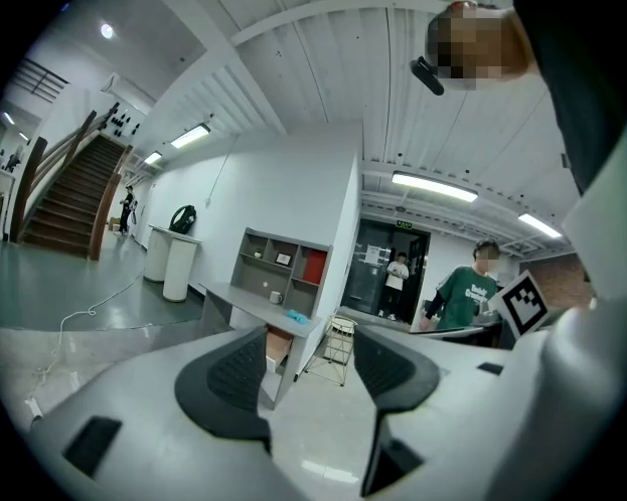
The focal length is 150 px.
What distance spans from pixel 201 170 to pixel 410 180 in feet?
11.26

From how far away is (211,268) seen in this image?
68.45 inches

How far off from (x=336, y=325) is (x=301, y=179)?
70.65 inches

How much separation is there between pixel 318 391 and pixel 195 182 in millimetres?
3592

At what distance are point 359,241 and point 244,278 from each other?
125.94 inches

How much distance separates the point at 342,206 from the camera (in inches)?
53.85

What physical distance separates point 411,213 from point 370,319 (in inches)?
112.58

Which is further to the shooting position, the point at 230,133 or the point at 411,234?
the point at 411,234

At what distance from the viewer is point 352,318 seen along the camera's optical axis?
3623mm

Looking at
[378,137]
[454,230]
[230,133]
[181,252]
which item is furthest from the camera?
[454,230]

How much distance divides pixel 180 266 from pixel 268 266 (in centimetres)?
108.1

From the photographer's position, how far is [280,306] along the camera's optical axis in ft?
4.13

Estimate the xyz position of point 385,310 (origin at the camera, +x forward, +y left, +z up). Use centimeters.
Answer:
(350.6, -185.4, -153.6)

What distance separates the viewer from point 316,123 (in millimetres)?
1669

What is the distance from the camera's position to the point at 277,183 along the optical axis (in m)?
1.64

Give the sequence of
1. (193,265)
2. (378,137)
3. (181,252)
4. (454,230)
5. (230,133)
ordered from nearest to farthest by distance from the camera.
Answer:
1. (181,252)
2. (378,137)
3. (193,265)
4. (230,133)
5. (454,230)

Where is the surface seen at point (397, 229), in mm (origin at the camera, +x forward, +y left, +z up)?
(3759, -2252, 561)

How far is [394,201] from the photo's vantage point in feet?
9.03

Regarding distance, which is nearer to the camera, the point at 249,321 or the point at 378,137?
the point at 249,321

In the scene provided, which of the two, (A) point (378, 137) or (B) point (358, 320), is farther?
(B) point (358, 320)

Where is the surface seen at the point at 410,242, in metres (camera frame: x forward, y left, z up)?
(3.625, -2.570, 0.204)

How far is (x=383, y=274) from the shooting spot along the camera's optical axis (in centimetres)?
368.2

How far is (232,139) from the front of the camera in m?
2.16
